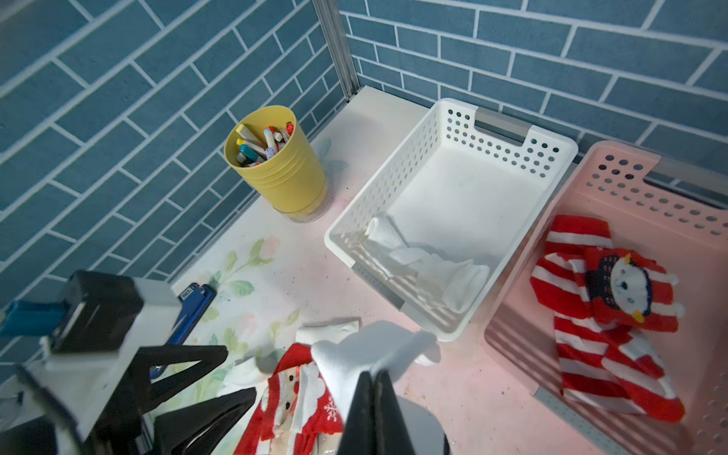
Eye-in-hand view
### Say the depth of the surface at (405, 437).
around 2.5 in

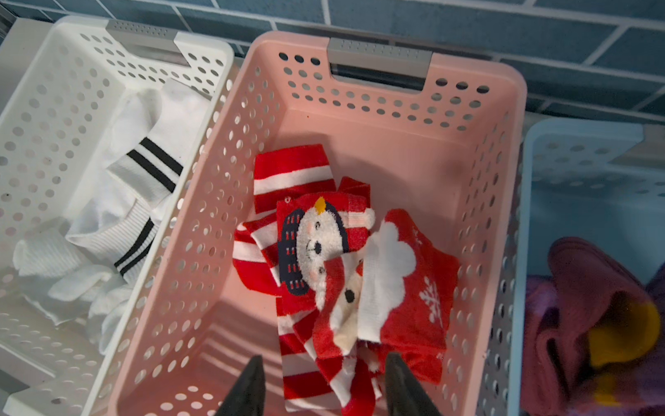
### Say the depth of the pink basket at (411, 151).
around 11.2 in

